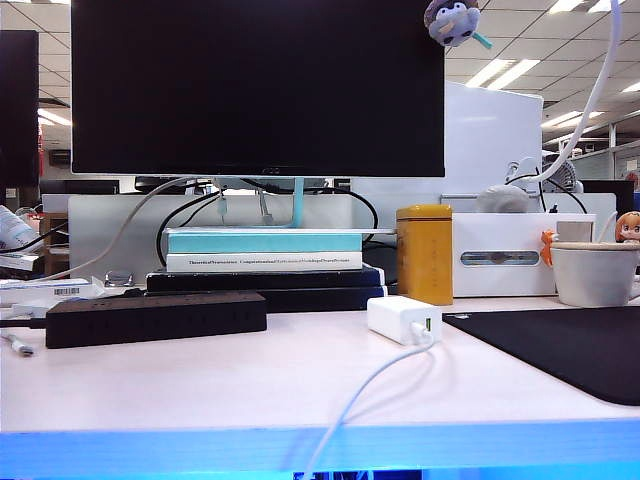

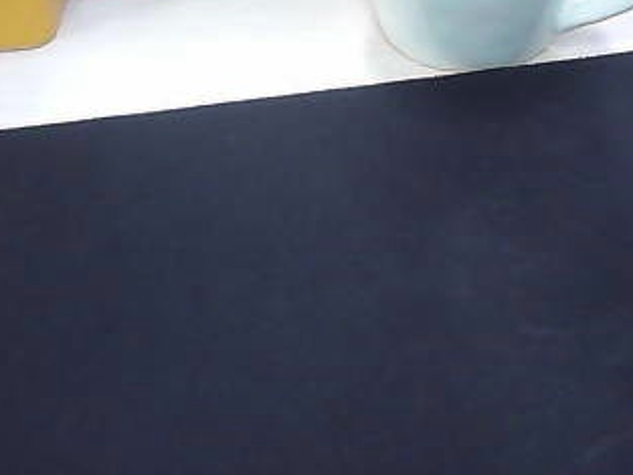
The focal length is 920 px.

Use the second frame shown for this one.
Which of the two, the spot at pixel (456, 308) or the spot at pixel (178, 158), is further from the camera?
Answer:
the spot at pixel (178, 158)
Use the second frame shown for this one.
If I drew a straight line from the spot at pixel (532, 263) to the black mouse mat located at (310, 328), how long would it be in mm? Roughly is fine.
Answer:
roughly 74mm
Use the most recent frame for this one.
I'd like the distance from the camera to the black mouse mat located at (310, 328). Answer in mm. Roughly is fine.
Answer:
roughly 274mm
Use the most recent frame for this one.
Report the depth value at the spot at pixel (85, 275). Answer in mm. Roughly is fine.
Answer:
roughly 300mm
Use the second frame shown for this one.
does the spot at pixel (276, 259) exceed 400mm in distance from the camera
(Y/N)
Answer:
N
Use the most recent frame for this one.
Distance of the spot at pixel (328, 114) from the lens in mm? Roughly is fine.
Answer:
roughly 360mm
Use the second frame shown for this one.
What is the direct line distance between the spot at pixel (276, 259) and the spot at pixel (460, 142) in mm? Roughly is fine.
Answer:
roughly 89mm
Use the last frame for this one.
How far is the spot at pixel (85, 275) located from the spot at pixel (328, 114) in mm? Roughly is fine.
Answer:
roughly 114mm
